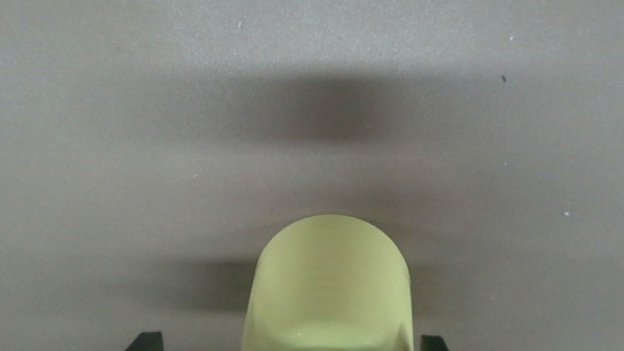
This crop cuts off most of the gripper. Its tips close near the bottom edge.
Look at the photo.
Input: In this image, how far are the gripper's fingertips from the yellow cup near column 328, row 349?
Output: roughly 1.6 inches
